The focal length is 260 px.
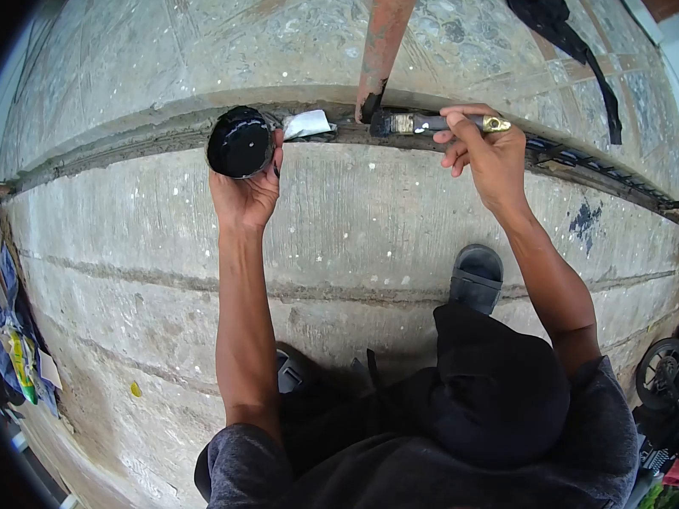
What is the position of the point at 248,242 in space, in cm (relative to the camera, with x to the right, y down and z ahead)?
(-10.9, -1.3, 30.1)

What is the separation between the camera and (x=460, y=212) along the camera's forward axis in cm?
49.5

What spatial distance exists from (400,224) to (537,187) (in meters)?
0.358

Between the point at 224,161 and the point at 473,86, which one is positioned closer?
the point at 224,161

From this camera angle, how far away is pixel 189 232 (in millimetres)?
513

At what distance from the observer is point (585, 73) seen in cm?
33.9

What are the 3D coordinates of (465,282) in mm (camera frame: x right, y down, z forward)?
(246, 58, 473)

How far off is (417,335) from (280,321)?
31.2 centimetres

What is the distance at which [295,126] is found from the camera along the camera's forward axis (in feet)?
1.672

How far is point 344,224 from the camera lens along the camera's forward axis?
1.667ft

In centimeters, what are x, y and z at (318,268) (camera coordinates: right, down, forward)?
(-4.2, 2.8, 53.3)

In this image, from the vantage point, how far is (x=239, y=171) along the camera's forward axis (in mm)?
310

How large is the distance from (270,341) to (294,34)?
1.831 ft

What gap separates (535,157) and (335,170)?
56.6 centimetres

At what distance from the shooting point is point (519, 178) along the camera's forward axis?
0.206 meters

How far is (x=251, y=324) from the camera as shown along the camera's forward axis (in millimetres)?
296

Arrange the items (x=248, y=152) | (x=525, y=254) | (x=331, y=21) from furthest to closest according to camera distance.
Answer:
(x=331, y=21) > (x=248, y=152) > (x=525, y=254)

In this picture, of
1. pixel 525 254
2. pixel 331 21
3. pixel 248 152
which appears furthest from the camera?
pixel 331 21

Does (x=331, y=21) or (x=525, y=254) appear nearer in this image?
(x=525, y=254)

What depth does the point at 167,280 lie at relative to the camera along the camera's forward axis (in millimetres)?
549

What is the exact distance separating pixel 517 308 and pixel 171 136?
3.315ft

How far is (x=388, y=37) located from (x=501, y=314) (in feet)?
2.042
